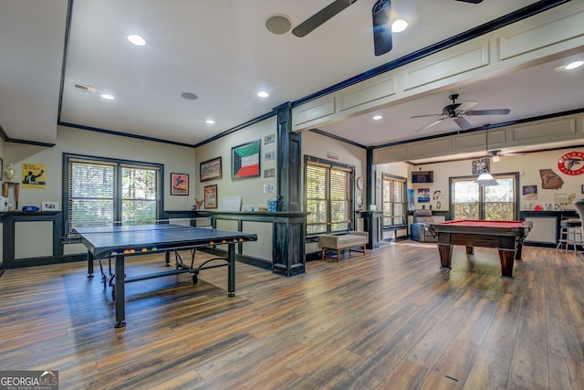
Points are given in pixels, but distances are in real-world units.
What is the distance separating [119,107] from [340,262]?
4976 mm

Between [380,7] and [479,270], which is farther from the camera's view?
[479,270]

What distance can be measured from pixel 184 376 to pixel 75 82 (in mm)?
4074

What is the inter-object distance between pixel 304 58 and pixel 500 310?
357cm

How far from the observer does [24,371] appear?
70.9 inches

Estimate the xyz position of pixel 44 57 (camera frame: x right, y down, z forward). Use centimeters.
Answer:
(-219, -122, 232)

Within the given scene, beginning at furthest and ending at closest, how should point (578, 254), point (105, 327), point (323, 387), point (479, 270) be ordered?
point (578, 254) → point (479, 270) → point (105, 327) → point (323, 387)

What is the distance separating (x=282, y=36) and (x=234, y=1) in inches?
23.6

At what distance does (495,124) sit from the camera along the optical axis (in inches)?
206

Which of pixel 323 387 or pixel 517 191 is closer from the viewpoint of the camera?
pixel 323 387

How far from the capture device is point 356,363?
1888 mm

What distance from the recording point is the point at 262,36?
269cm

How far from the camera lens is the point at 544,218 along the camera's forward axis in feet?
24.3

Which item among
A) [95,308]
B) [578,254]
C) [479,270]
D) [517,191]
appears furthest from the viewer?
[517,191]

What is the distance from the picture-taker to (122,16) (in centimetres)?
238

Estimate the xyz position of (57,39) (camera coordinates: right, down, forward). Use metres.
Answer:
(-1.87, -1.24, 2.09)

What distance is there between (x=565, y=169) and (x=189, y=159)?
1043 centimetres

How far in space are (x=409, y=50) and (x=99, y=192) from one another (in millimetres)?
6457

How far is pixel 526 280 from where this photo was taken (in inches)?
156

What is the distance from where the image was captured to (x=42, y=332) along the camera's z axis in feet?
7.62

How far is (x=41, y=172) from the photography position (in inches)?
202

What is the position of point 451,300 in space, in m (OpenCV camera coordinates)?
(1.90, 1.26, 3.12)

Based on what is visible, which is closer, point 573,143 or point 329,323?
point 329,323
